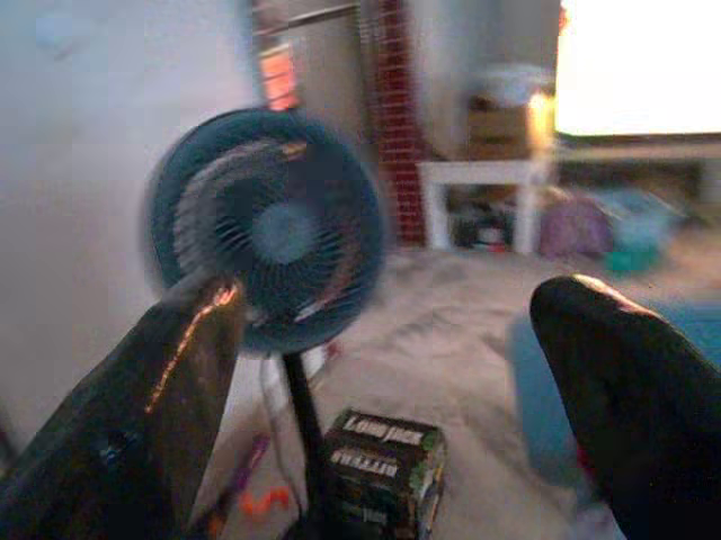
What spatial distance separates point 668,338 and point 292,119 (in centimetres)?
47.3

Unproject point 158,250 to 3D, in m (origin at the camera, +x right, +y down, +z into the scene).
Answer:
(-0.198, -0.017, 0.440)

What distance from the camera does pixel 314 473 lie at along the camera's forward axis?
0.781 meters

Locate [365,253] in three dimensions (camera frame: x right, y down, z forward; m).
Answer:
(0.005, -0.017, 0.529)

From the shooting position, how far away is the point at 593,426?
0.079m

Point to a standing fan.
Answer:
(272, 230)

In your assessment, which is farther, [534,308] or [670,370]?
[534,308]

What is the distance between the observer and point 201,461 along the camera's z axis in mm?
75

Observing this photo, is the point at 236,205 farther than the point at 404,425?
No

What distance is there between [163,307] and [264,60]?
1.127 meters

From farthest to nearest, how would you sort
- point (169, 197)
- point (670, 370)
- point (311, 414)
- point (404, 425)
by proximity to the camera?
1. point (404, 425)
2. point (311, 414)
3. point (169, 197)
4. point (670, 370)

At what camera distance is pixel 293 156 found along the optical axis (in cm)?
50.6

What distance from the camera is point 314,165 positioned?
51.4 centimetres

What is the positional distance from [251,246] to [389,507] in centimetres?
61.3

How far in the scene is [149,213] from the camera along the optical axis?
1.455ft

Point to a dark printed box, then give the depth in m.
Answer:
(376, 461), 0.878 m

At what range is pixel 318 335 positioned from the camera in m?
0.503

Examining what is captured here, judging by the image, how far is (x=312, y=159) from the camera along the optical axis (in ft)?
1.678

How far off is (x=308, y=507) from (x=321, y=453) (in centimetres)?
27.9
